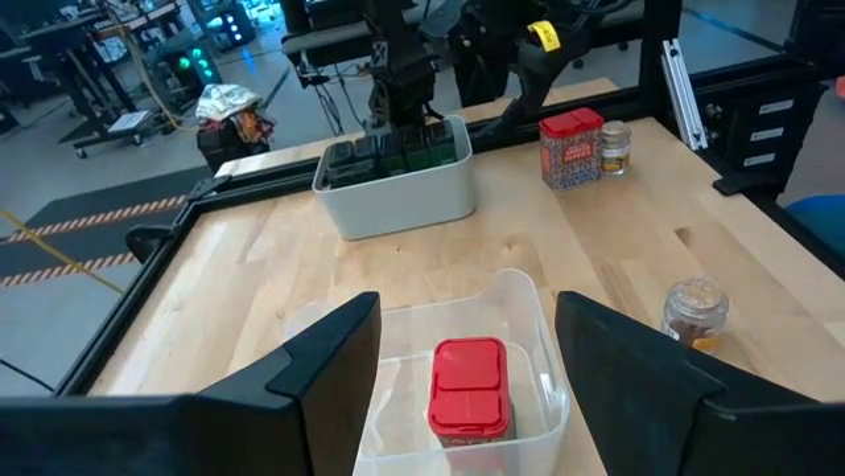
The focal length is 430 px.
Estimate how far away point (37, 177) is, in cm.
374.1
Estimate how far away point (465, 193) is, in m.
0.514
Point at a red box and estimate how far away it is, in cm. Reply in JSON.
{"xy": [470, 418], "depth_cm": 24.5}
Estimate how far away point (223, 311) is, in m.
0.499
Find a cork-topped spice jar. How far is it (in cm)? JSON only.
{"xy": [696, 302], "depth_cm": 30.8}
